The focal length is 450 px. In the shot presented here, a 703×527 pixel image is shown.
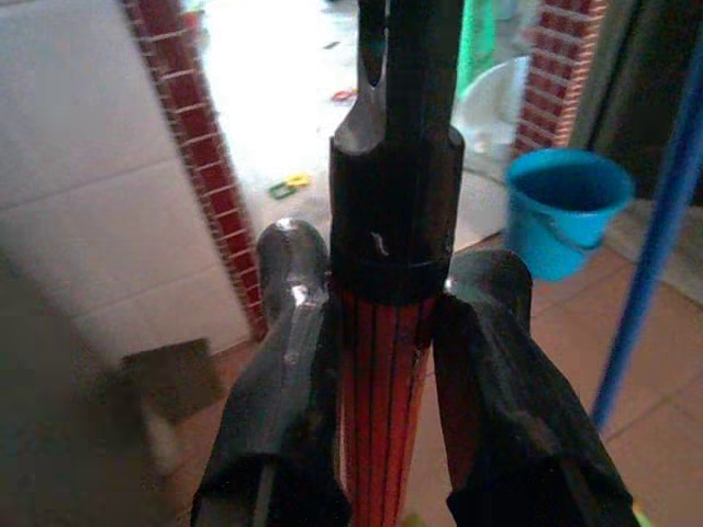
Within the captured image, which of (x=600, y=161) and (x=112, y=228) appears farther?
(x=600, y=161)

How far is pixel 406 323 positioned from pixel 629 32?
1.18 meters

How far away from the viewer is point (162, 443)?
31.63 inches

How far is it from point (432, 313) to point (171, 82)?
0.63 meters

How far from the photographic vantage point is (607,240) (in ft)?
3.62

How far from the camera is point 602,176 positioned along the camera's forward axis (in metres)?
0.97

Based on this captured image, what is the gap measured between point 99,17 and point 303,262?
602 millimetres

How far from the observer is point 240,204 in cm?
76.5

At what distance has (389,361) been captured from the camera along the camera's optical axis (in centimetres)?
9.4

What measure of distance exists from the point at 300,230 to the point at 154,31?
1.916 feet

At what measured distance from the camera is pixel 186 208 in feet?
2.38

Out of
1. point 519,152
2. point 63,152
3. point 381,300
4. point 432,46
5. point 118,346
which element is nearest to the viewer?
point 432,46

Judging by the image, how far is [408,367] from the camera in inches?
3.80

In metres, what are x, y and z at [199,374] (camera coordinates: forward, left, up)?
(0.864, 0.295, -0.221)

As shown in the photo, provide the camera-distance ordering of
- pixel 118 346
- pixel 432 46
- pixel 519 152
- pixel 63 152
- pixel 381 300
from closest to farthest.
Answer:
pixel 432 46 → pixel 381 300 → pixel 63 152 → pixel 118 346 → pixel 519 152

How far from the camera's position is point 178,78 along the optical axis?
23.74 inches

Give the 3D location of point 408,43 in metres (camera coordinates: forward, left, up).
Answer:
(0.060, -0.008, 0.030)

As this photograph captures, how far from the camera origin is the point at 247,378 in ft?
0.22

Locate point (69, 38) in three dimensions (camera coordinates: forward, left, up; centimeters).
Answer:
(53.3, 33.7, 26.6)

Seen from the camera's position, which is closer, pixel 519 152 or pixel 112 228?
pixel 112 228

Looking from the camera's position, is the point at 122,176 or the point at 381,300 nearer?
the point at 381,300

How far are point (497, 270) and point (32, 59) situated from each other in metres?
0.64

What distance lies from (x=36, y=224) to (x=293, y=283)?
69.6 cm
